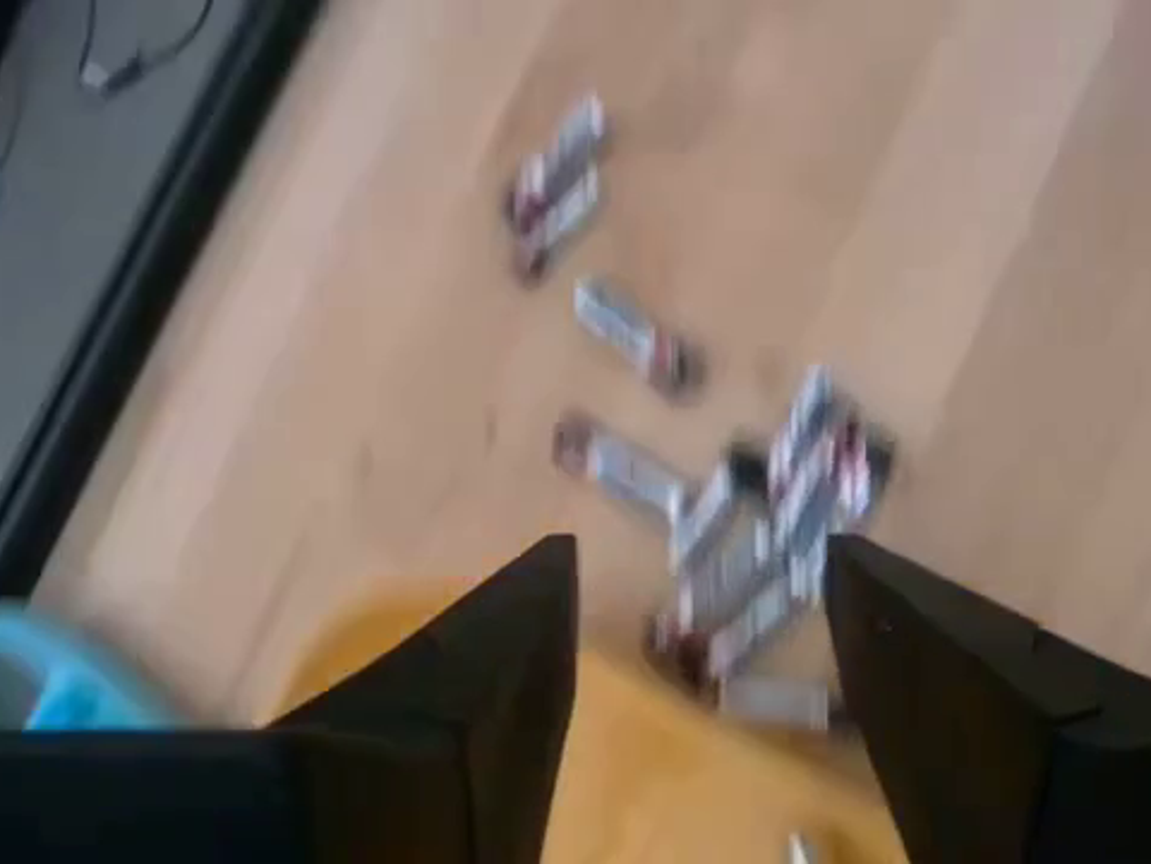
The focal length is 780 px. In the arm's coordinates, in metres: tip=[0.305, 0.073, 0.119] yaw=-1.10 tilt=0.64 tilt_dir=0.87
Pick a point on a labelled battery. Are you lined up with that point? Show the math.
Labelled battery: pixel (665, 358)
Where the gripper would land if lowered straight down: (799, 601)
Offset right in the picture ≈ -0.041 m
Offset up in the picture ≈ 0.080 m
Picture right, in the arm's axes = (cos(yaw), sin(yaw)) = (cos(-1.10), sin(-1.10)) = (0.454, -0.891)
Picture up, in the arm's axes = (-sin(yaw), cos(yaw)) = (0.891, 0.454)
Move = offset right * picture right + offset up * picture up = -0.041 * (0.454, -0.891) + 0.080 * (0.891, 0.454) = (0.053, 0.073) m
New position = tip + move = (0.305, 0.073) + (0.053, 0.073) = (0.358, 0.146) m
Length of the move = sqrt(0.053^2 + 0.073^2) = 0.090 m
Lined up (within 0.02 m)? 0.090 >= 0.02, so no
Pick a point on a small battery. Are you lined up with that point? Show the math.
Small battery: pixel (552, 169)
Where the gripper would land if lowered straight down: (799, 601)
Offset right in the picture ≈ -0.083 m
Offset up in the picture ≈ 0.159 m
Picture right, in the arm's axes = (cos(yaw), sin(yaw)) = (cos(-1.10), sin(-1.10)) = (0.454, -0.891)
Picture up, in the arm's axes = (-sin(yaw), cos(yaw)) = (0.891, 0.454)
Move = offset right * picture right + offset up * picture up = -0.083 * (0.454, -0.891) + 0.159 * (0.891, 0.454) = (0.104, 0.146) m
New position = tip + move = (0.305, 0.073) + (0.104, 0.146) = (0.409, 0.219) m
Length of the move = sqrt(0.104^2 + 0.146^2) = 0.179 m
Lined up (within 0.02 m)? 0.179 >= 0.02, so no
